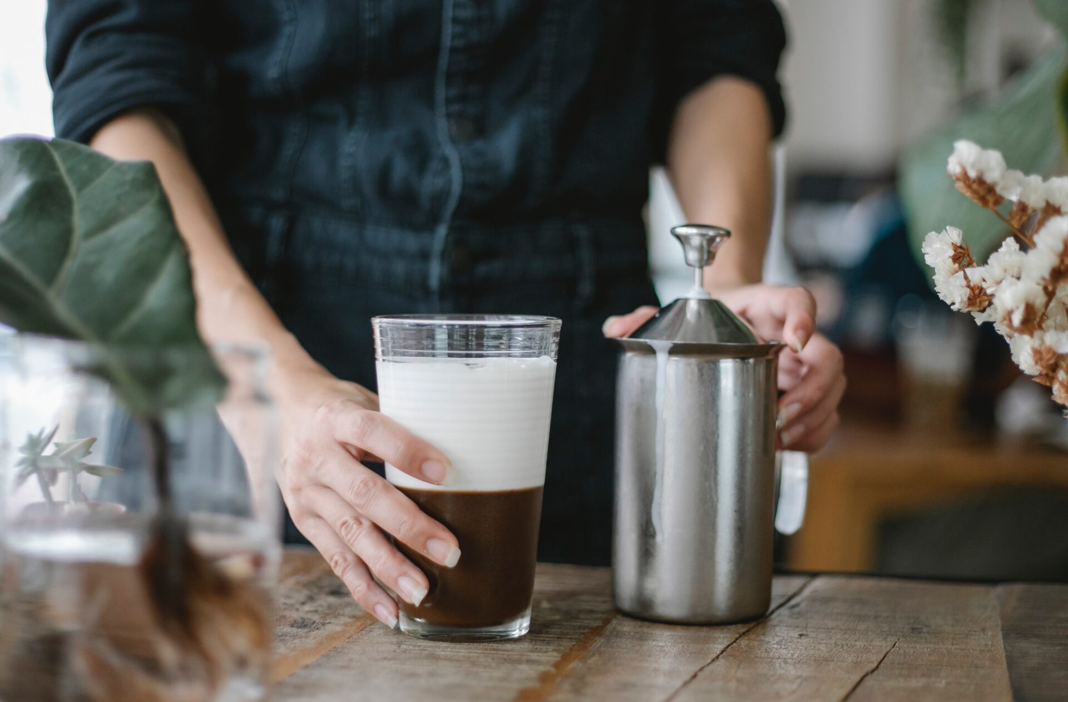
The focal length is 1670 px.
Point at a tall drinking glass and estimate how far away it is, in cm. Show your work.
Position in the image: (484, 452)
Opposite edges: (461, 314), (484, 638)
Size in the image = sqrt((484 - 461)**2 + (638 - 314)**2) = 325 px
True size ~ 14.6 cm
Depth = focal length * true size / size in the image = 1670 * 14.6 / 325 = 75.0 cm
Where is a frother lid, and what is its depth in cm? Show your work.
Position in the image: (701, 306)
Opposite edges: (686, 225), (709, 351)
Size in the image = sqrt((709 - 686)**2 + (351 - 225)**2) = 128 px
True size ~ 6.1 cm
Depth = focal length * true size / size in the image = 1670 * 6.1 / 128 = 79.6 cm
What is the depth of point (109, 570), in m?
0.594
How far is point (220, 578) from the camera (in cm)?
60.4
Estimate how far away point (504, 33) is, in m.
1.057
